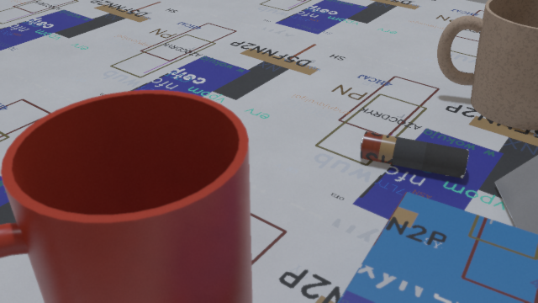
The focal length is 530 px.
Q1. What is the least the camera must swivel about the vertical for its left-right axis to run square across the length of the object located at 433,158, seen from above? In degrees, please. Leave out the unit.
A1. 70

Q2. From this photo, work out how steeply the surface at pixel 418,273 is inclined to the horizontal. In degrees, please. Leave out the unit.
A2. 0

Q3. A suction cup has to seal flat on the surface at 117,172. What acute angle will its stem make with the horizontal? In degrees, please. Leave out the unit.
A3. 0

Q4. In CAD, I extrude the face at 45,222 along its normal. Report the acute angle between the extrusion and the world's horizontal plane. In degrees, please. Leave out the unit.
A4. 0

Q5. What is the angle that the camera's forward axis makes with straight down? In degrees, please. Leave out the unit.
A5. 57

